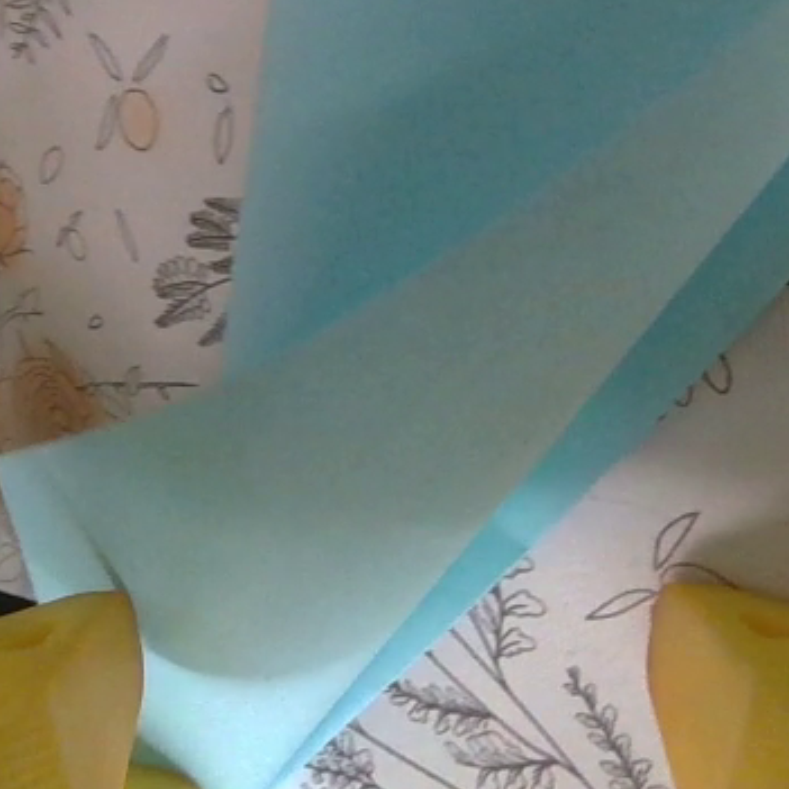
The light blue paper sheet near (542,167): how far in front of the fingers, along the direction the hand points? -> It's 16 millimetres.
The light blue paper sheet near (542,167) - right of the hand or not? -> Yes
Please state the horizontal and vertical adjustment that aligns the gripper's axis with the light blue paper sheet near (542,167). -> Move the gripper 15 millimetres right and 46 millimetres up.
